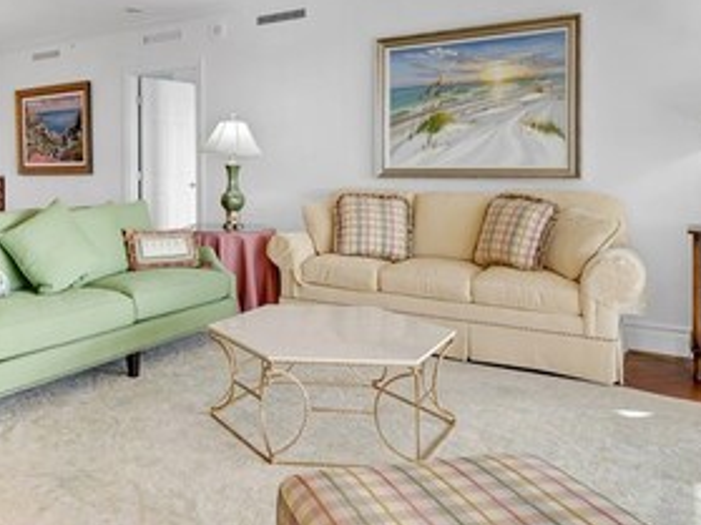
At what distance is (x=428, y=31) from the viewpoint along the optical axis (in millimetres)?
4992

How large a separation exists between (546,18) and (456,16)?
602mm

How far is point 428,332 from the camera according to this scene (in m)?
3.05

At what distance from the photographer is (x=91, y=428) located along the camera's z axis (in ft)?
9.21

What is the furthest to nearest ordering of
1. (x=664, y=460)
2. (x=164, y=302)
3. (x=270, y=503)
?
(x=164, y=302) → (x=664, y=460) → (x=270, y=503)

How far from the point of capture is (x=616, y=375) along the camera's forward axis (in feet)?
12.9

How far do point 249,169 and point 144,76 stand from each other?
1.71m

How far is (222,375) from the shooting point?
142 inches

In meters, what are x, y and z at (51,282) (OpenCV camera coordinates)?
(-1.51, 0.11, 3.20)

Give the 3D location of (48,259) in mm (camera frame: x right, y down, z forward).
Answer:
(-1552, -5, 3241)

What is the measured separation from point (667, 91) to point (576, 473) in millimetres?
2614

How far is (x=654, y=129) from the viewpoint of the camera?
4496 mm

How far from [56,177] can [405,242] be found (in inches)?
173

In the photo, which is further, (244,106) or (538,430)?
(244,106)

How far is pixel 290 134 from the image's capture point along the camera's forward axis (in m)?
5.63

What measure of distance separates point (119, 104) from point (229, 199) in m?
2.16

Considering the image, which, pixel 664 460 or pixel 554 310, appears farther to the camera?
pixel 554 310

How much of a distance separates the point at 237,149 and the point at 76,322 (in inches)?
98.6

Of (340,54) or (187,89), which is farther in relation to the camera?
(187,89)

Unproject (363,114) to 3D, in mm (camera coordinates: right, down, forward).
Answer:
(64, -1171, 5300)

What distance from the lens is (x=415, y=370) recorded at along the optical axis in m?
2.70

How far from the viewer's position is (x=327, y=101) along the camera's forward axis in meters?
5.42

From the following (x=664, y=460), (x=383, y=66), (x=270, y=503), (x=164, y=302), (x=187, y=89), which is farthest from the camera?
(x=187, y=89)
